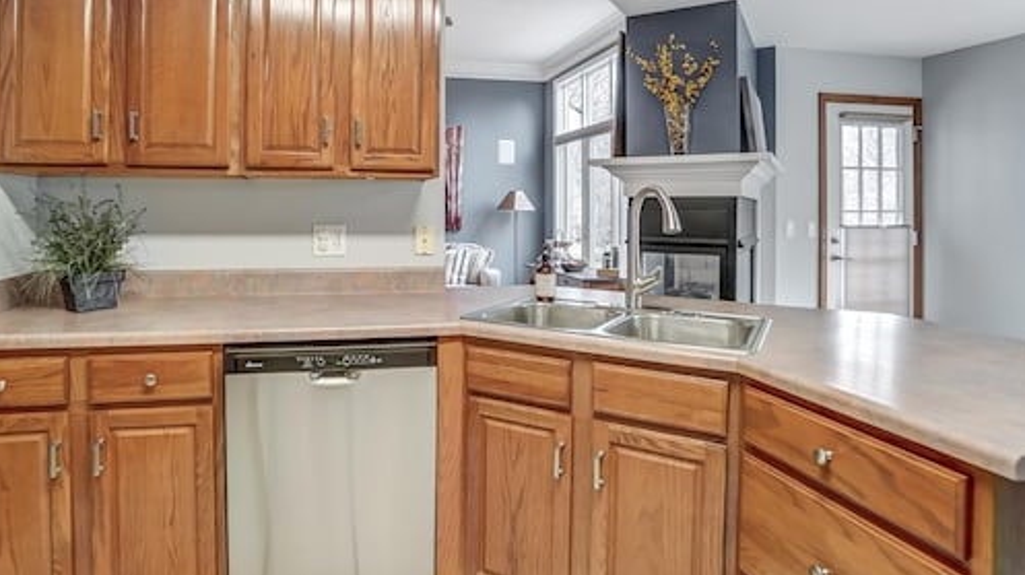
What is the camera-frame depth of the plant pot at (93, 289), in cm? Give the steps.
Opposite edges: (60, 285), (125, 278)
Actual size across the view ≈ 22.1 cm
Size in pixels = √((125 − 60)² + (285 − 278)²) = 65 px
Focal length ≈ 620 px
Distance from the camera = focal length × actual size / size in pixels = 620 × 22.1 / 65 = 210.8 cm
